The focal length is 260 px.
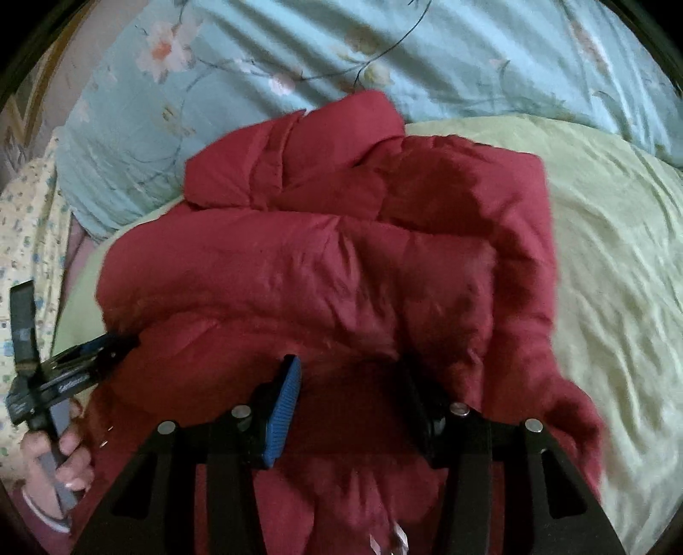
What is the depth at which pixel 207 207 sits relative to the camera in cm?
23.4

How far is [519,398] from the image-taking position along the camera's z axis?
84 mm

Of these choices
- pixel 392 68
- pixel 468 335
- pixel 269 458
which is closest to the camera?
pixel 269 458

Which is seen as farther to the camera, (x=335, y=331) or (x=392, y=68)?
(x=392, y=68)

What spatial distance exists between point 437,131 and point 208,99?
26.0cm

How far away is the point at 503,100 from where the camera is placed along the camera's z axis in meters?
0.185

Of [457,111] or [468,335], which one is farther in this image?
[457,111]

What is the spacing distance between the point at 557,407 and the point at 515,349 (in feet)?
0.111

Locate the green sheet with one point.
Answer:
(618, 278)

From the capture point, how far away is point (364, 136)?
0.629ft

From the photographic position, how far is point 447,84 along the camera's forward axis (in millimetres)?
189

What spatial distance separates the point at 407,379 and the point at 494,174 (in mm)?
104

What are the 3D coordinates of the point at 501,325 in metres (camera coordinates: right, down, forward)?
(0.068, 0.015, 0.101)

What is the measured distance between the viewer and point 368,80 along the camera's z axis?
0.201 metres

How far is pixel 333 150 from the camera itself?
19.5 centimetres

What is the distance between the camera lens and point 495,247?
104 mm

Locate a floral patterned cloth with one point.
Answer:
[25,238]

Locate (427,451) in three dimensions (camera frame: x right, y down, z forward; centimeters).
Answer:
(2.5, 4.8, 6.6)
